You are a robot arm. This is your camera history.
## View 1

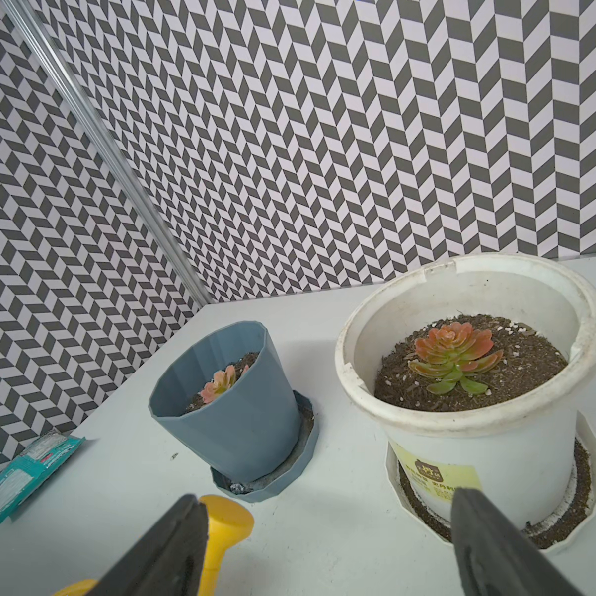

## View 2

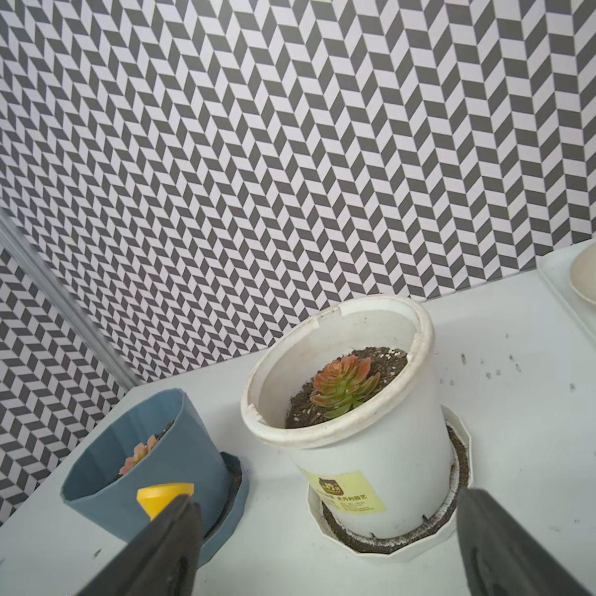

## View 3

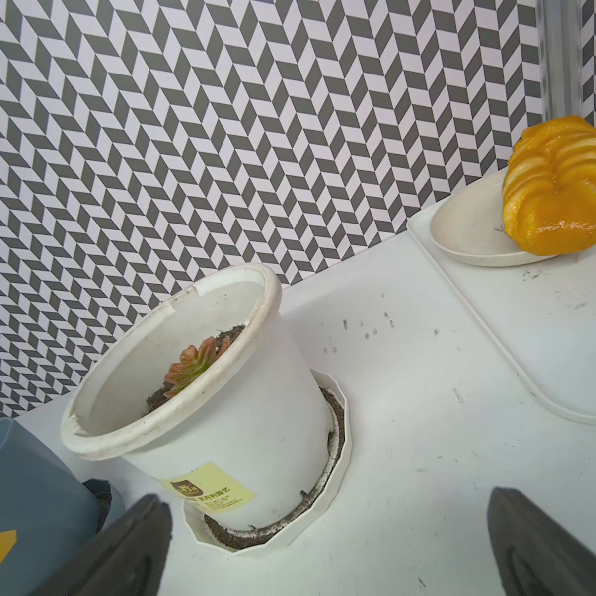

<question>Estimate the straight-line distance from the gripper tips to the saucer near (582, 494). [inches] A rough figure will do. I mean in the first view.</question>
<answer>10 inches</answer>
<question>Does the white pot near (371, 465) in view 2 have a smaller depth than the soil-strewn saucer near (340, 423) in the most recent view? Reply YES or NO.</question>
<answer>YES</answer>
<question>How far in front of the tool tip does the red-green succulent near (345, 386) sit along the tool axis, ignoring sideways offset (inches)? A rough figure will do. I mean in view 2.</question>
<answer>6 inches</answer>
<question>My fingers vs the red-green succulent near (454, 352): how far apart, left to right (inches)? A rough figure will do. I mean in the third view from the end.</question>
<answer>4 inches to the right</answer>
